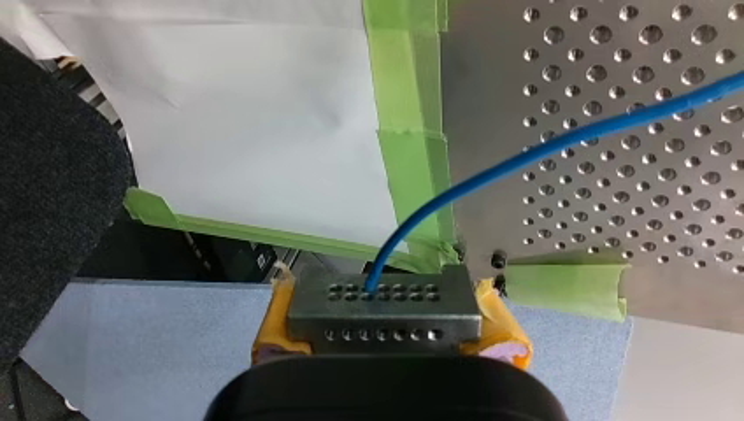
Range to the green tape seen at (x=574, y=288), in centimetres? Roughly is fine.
36

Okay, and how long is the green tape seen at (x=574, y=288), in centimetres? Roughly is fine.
7

